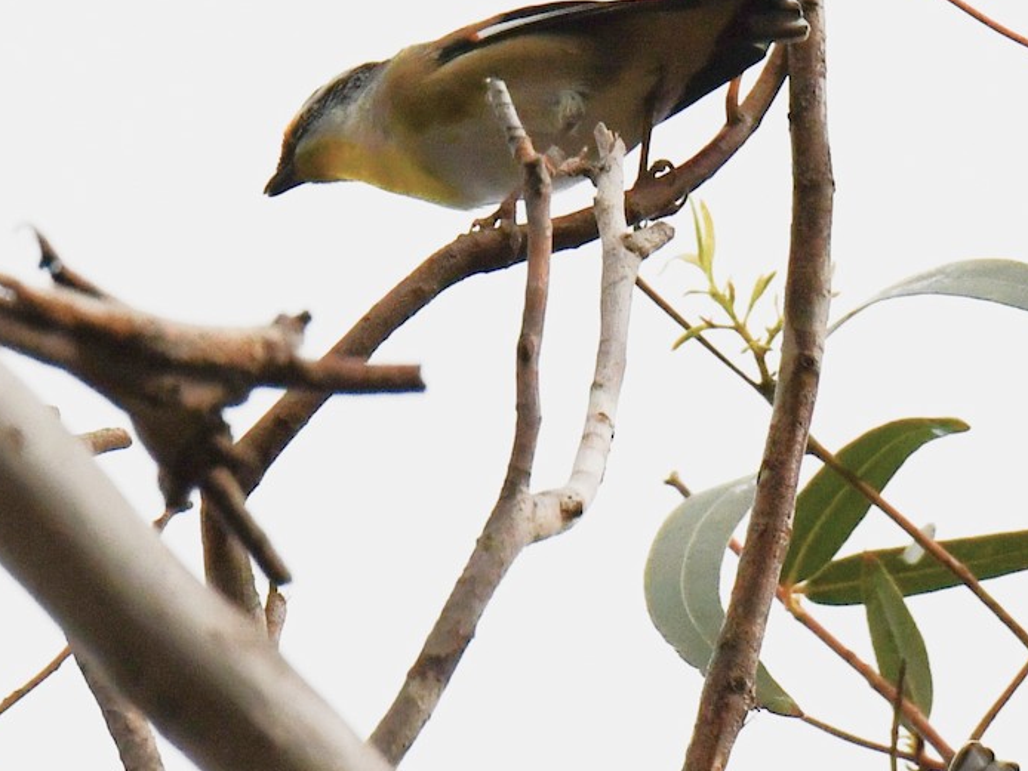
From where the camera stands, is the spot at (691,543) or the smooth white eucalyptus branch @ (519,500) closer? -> the smooth white eucalyptus branch @ (519,500)
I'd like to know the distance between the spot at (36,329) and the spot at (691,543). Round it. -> 34 cm
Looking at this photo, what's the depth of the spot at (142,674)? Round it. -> 40 cm
